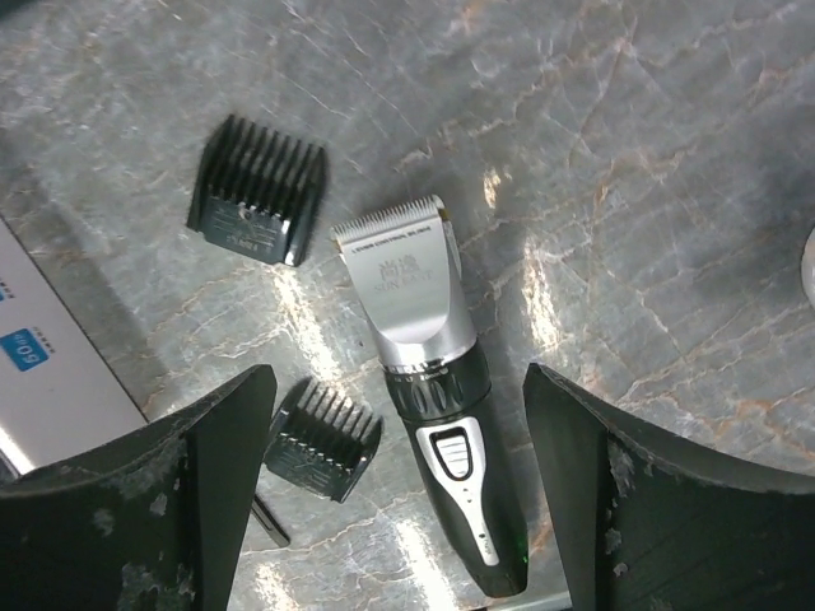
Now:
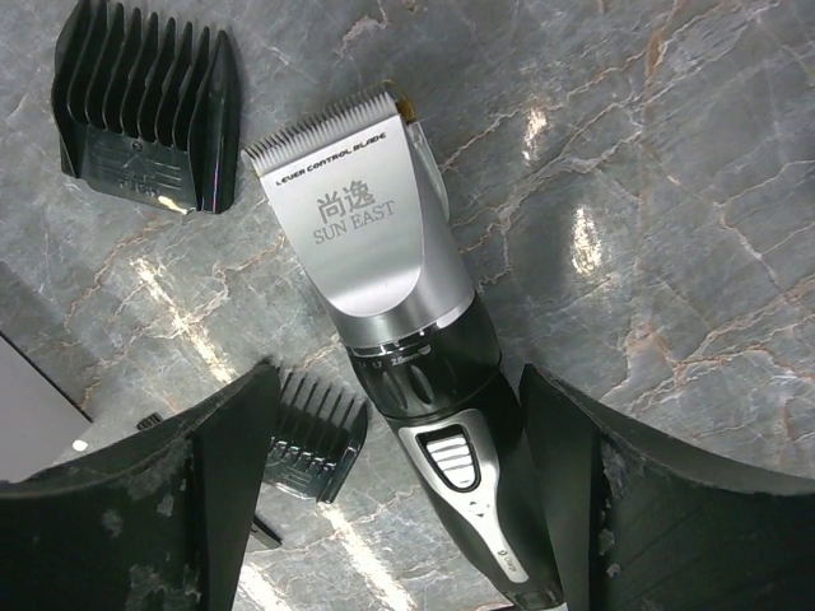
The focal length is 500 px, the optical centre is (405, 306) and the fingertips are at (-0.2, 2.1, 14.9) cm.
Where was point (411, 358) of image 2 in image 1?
[434, 376]
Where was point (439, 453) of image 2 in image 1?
[445, 449]
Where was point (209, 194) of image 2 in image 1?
[292, 252]
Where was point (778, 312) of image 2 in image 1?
[680, 370]
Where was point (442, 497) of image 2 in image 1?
[441, 484]
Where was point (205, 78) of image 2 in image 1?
[304, 176]
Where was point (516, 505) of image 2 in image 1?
[494, 497]
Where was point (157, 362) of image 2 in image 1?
[217, 376]
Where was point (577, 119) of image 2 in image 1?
[549, 228]
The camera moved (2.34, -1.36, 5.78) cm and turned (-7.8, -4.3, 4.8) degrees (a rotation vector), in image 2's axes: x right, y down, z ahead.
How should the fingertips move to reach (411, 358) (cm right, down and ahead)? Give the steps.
Same point in image 1: (434, 376)
Lens distortion: small
With the camera's turn undone = (434, 376) rotated by (7.8, 4.3, -4.8) degrees = (474, 304)
Parallax in x = 474 - 411 = 63 px
Pixels from centre = 474 - 405 = 69 px
Depth = (focal length * move right - pixels from centre * move ahead) / parallax = (500 * 2.34 - 69 * 5.78) / 63 = (1170 - 398.82) / 63 = 771.18 / 63 = 12.2 cm
Right of the camera = (x - centre x) * depth / focal length = (411 - 405) * 12.2 / 500 = 0.1 cm
Down from the camera = (y - centre y) * depth / focal length = (358 - 306) * 12.2 / 500 = 1.3 cm
From the fingertips = (right, down, depth) - fingertips = (0.1, 1.3, 12.2) - (-0.2, 2.1, 14.9) = (0.3, -0.8, -2.7) cm
If I closed now, would that point be between the fingertips? no
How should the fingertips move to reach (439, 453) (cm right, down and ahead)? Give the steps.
Same point in image 1: (445, 449)
Lens distortion: small
With the camera's turn undone = (445, 449) rotated by (7.8, 4.3, -4.8) degrees = (490, 373)
Parallax in y = 373 - 453 = -80 px
Pixels from centre = 373 - 306 = 67 px
Depth = (focal length * move down - pixels from centre * move ahead) / parallax = (500 * (-1.36) - 67 * 5.78) / (-80) = (-680 - 387.26) / (-80) = -1067.26 / (-80) = 13.3 cm
Right of the camera = (x - centre x) * depth / focal length = (439 - 405) * 13.3 / 500 = 0.9 cm
Down from the camera = (y - centre y) * depth / focal length = (453 - 306) * 13.3 / 500 = 3.9 cm
From the fingertips = (right, down, depth) - fingertips = (0.9, 3.9, 13.3) - (-0.2, 2.1, 14.9) = (1.1, 1.8, -1.6) cm
If I closed now, would that point be between the fingertips? yes
